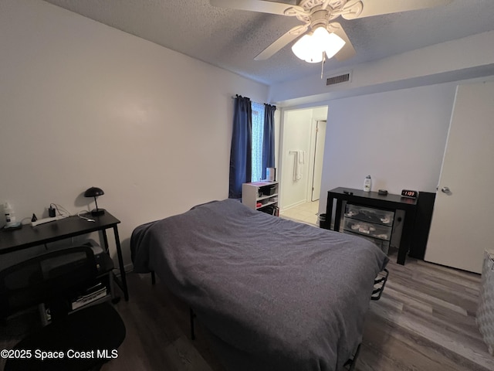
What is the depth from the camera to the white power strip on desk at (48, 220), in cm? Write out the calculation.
Edges: (31, 224), (64, 216)
Physical span across the line of sight: about 29.4 cm
Span in pixels = sqrt((64 - 31)^2 + (224 - 216)^2) = 34 px
Focal length: about 200 px
Distance = focal length * physical span / span in pixels = 200 * 29.4 / 34 = 172.9 cm
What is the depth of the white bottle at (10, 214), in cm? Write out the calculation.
Edges: (7, 202), (11, 227)
Physical span across the line of sight: about 19.4 cm
Span in pixels = sqrt((11 - 7)^2 + (227 - 202)^2) = 25 px
Distance = focal length * physical span / span in pixels = 200 * 19.4 / 25 = 155.2 cm
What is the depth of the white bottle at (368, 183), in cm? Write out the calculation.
Edges: (369, 174), (366, 192)
Physical span across the line of sight: about 25.8 cm
Span in pixels = sqrt((369 - 366)^2 + (192 - 174)^2) = 18 px
Distance = focal length * physical span / span in pixels = 200 * 25.8 / 18 = 286.7 cm
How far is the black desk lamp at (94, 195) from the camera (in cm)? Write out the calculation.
Edges: (94, 186), (94, 216)
Physical span across the line of sight: about 27.3 cm
Span in pixels = 216 - 186 = 30 px
Distance = focal length * physical span / span in pixels = 200 * 27.3 / 30 = 182.0 cm
